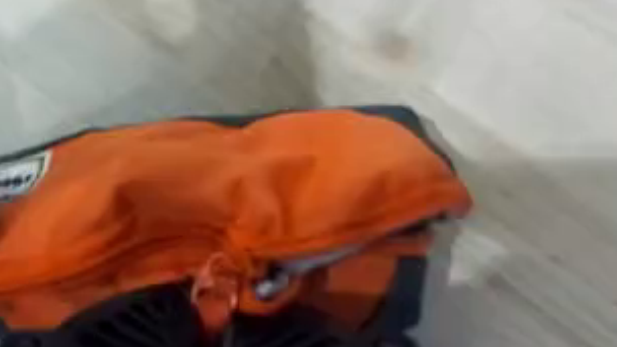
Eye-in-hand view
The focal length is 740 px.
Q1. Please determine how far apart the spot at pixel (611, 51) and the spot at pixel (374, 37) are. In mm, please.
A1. 79 millimetres

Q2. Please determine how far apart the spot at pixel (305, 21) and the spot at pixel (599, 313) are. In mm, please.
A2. 149 millimetres

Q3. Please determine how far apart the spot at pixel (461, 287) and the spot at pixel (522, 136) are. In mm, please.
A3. 57 millimetres

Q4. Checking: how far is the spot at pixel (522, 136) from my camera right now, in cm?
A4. 27.5 centimetres

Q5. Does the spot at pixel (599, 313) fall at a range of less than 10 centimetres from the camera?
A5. No

